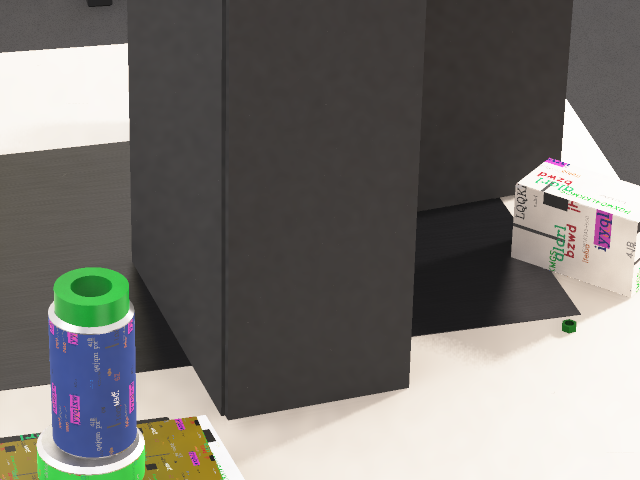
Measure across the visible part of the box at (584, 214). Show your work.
True size ≈ 10.2 cm
Edge pixels: (565, 275), (597, 173)
Size in the image = √((597 - 565)² + (275 - 173)²) = 107 px
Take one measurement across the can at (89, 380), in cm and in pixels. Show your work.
True size ≈ 6.5 cm
Edge pixels: (51, 381), (135, 379)
Size in the image = √((135 - 51)² + (381 - 379)²) = 84 px
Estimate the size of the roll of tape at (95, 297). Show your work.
True size ≈ 5.6 cm
Edge pixels: (54, 297), (128, 297)
Size in the image = 128 - 54 = 74 px
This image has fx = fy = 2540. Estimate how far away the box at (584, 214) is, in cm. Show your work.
Depth = focal length × true size / size in the image = 2540 × 10.2 / 107 = 242.1 cm
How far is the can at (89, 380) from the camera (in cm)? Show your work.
Depth = focal length × true size / size in the image = 2540 × 6.5 / 84 = 196.5 cm
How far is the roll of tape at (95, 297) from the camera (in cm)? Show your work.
Depth = focal length × true size / size in the image = 2540 × 5.6 / 74 = 192.2 cm
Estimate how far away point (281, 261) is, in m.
2.13
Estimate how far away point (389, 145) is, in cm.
211.3
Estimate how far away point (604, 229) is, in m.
2.37
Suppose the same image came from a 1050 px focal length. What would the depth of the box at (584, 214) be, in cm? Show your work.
Depth = focal length × true size / size in the image = 1050 × 10.2 / 107 = 100.1 cm
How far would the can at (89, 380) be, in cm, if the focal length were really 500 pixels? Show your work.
Depth = focal length × true size / size in the image = 500 × 6.5 / 84 = 38.7 cm
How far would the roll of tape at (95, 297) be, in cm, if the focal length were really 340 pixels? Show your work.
Depth = focal length × true size / size in the image = 340 × 5.6 / 74 = 25.7 cm
